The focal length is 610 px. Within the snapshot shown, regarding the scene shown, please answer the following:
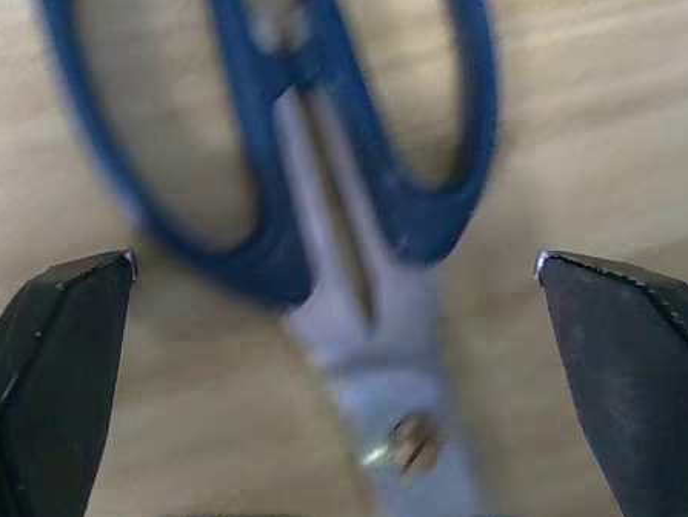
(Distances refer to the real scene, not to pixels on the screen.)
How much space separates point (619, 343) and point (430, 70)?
6.3 centimetres

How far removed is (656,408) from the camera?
0.081 metres

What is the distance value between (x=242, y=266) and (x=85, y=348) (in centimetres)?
3.2

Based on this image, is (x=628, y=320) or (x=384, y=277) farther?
(x=384, y=277)

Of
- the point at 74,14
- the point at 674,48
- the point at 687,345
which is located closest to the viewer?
the point at 687,345

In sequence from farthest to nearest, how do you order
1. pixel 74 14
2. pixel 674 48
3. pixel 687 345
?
1. pixel 674 48
2. pixel 74 14
3. pixel 687 345

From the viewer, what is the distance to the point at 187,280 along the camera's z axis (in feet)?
0.353

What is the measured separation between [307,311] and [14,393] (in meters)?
0.054

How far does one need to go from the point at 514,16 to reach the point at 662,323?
0.250ft

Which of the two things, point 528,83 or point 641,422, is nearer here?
point 641,422

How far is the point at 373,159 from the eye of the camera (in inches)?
4.29

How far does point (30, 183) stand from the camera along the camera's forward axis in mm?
101

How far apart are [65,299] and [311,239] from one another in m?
0.046

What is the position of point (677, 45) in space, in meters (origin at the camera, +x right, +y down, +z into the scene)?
(0.074, -0.048, 0.138)

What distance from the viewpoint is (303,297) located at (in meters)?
0.107

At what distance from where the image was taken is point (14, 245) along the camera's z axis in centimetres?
10.0

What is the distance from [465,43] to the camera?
12.0 cm

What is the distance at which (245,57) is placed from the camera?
10.5 centimetres

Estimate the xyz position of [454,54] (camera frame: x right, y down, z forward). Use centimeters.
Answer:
(2.2, -4.1, 12.2)

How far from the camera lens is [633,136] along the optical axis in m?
0.134

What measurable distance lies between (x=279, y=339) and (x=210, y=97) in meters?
0.046

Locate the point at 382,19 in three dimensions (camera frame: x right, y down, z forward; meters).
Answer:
(0.008, -0.048, 0.119)

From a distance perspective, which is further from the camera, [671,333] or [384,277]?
[384,277]
